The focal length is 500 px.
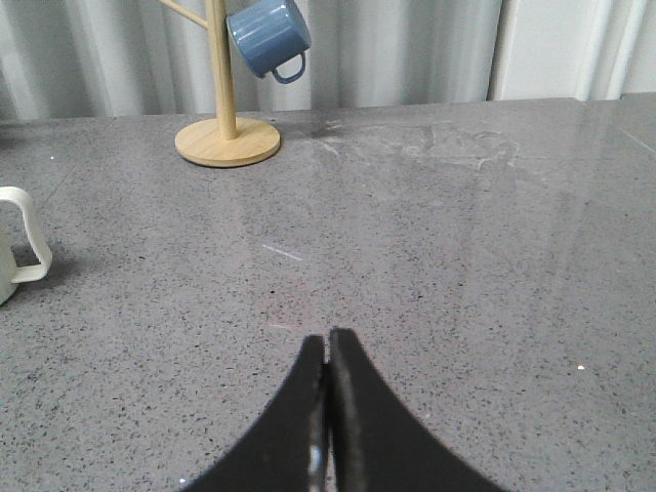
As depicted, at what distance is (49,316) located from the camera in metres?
0.374

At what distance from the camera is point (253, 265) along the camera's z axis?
421 millimetres

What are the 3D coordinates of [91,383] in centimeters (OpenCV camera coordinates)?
(-14.7, 9.4, 32.1)

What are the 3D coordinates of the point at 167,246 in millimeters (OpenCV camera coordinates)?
(-139, 11, 448)

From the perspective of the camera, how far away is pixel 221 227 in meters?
0.475

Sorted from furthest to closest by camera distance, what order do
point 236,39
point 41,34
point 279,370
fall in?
point 41,34, point 236,39, point 279,370

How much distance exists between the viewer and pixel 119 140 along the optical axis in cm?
65.2

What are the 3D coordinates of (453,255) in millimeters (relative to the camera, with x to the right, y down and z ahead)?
(110, 18, 430)

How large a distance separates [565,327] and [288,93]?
0.532m

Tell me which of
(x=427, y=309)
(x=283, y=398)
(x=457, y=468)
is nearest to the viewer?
(x=457, y=468)

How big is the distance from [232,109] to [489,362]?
0.416m

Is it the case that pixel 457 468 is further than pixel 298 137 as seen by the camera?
No

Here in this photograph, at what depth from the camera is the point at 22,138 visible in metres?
0.660

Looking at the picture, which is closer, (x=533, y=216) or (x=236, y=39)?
(x=533, y=216)

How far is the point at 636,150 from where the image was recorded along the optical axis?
0.603 metres

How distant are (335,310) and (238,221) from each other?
156 millimetres

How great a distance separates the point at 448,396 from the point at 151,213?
0.331 metres

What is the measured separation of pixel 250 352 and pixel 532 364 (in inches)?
7.27

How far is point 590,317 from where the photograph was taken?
1.195 feet

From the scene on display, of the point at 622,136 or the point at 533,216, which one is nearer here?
the point at 533,216

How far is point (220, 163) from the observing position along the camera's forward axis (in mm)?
574

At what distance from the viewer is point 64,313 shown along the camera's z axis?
0.377 m

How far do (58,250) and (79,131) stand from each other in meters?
0.292
